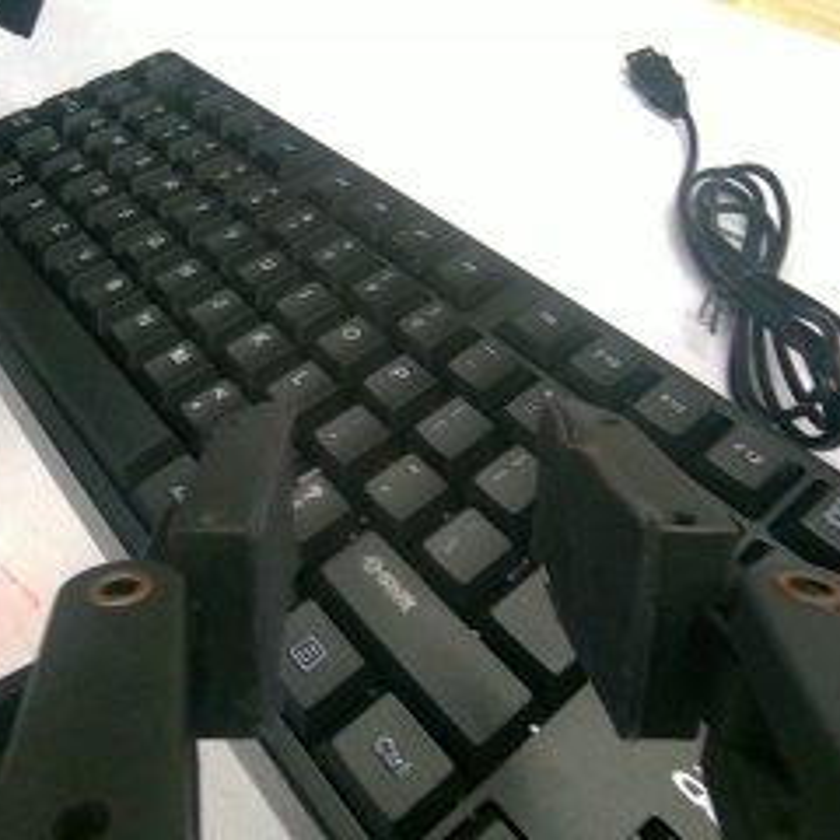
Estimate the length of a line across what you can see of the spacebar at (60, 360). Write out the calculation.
True size ≈ 1.6 cm
Opposite edges: (39, 377), (89, 339)
Size in pixels = √((89 - 39)² + (377 - 339)²) = 63 px
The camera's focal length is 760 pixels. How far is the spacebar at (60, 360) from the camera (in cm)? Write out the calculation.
Depth = focal length · true size / size in pixels = 760 · 1.6 / 63 = 19.3 cm
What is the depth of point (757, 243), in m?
0.234
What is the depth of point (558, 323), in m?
0.192
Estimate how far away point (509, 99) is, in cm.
30.9
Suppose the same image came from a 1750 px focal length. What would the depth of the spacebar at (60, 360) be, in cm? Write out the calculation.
Depth = focal length · true size / size in pixels = 1750 · 1.6 / 63 = 44.4 cm
